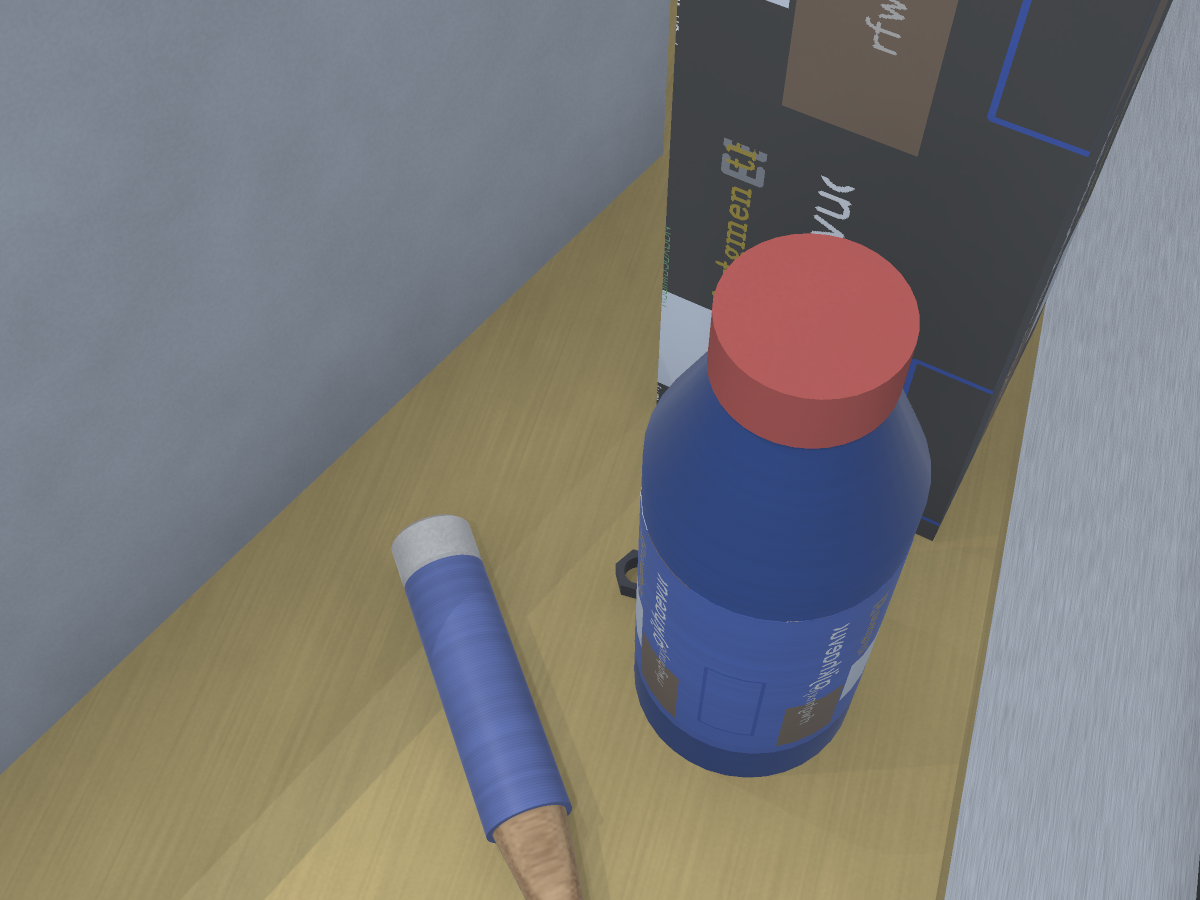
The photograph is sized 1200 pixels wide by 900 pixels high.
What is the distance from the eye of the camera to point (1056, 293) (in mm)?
1305

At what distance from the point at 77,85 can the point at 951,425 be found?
179 mm

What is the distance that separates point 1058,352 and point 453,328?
1010 mm

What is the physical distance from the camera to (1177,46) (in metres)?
1.47

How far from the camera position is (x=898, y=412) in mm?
226

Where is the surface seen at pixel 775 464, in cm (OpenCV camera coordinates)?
(2.6, 0.2, 22.0)

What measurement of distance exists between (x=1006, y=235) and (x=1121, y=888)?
2.959 feet

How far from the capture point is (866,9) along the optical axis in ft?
0.75

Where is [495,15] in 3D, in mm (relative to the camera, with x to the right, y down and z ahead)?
(-22, -90, 301)

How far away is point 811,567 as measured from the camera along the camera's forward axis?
0.23 meters

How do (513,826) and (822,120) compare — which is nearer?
(822,120)

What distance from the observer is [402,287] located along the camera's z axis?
332 mm

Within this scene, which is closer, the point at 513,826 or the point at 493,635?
the point at 513,826

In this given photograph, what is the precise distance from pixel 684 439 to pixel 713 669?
0.06 metres

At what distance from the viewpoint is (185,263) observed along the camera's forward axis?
26.6cm

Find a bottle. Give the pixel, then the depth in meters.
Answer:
(778, 506), 0.224 meters

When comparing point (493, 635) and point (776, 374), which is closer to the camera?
point (776, 374)

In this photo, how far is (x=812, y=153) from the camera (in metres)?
0.26
